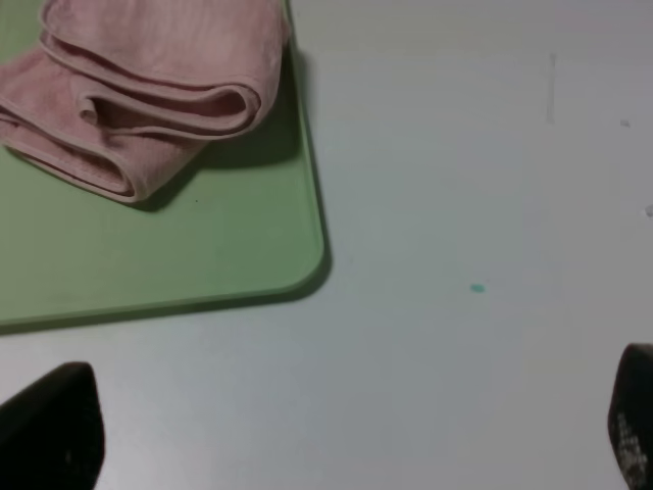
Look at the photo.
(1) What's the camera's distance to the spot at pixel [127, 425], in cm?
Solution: 35.7
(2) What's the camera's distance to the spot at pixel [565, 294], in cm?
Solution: 40.8
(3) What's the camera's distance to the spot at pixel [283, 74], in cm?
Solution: 52.4
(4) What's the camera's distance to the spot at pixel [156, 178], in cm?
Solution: 43.5
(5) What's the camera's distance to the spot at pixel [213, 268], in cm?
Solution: 41.5
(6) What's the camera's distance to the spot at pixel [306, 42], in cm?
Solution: 55.3
